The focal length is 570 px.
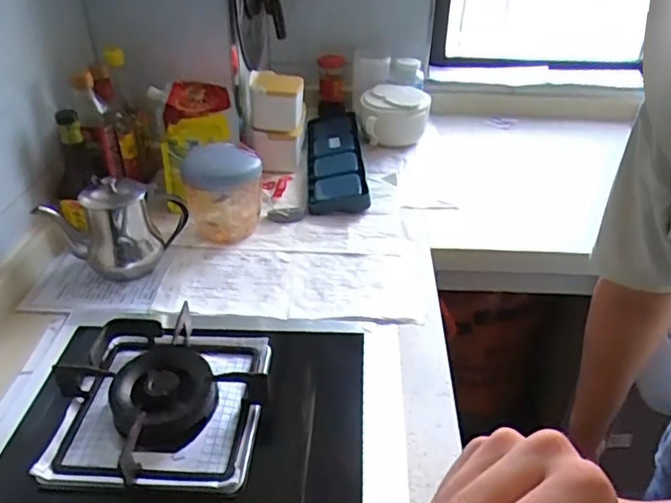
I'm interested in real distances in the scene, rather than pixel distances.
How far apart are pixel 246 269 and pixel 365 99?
49.8 centimetres

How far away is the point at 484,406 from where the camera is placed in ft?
4.51

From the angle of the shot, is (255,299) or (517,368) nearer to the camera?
(255,299)

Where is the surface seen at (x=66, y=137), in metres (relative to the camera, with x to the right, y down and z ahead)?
(-0.388, -0.164, 0.822)

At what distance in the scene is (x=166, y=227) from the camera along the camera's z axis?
36.62 inches

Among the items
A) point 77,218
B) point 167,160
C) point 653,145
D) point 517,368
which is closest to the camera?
point 653,145

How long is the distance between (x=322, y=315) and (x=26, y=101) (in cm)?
50.2

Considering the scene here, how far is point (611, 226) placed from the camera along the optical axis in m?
0.57

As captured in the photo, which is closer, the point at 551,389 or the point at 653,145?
the point at 653,145

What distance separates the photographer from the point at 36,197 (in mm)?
830

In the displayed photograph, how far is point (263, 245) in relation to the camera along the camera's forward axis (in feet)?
2.95

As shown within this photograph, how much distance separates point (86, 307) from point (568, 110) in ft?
3.79

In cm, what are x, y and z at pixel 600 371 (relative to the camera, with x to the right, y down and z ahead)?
(31.1, 14.1, 67.0)

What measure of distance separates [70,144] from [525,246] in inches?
59.61

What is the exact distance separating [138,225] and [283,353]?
11.07 inches

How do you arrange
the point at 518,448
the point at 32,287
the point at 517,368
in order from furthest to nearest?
the point at 517,368 > the point at 32,287 > the point at 518,448

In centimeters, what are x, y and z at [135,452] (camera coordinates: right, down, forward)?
(-20.2, 20.4, 57.8)

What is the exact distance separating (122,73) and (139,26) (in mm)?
87

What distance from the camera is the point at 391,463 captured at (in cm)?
61.3

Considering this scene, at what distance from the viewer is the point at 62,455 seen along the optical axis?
1.902 ft

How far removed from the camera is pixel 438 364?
708 millimetres

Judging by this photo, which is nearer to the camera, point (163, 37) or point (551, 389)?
point (163, 37)

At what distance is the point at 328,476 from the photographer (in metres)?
0.65
